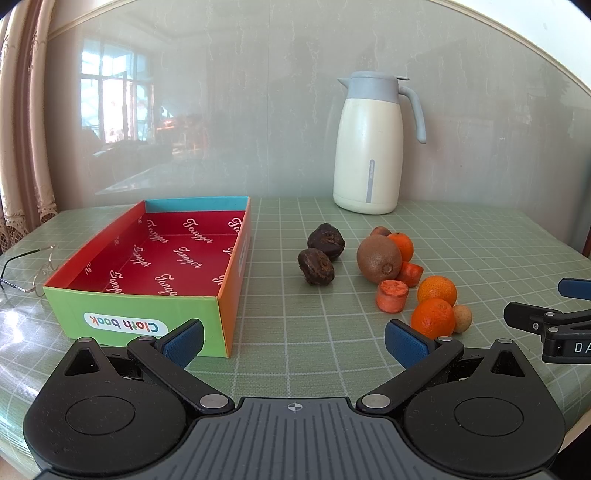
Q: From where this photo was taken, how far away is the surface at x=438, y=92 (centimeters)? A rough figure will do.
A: I'd estimate 49 cm.
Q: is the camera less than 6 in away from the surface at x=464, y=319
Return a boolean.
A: False
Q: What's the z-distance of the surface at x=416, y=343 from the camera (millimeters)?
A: It's 102 mm away.
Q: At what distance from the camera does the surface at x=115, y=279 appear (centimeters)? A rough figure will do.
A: 27 cm or so.
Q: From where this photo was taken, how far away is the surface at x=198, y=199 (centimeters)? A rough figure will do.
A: About 37 cm.
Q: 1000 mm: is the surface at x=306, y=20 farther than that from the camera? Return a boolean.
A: False
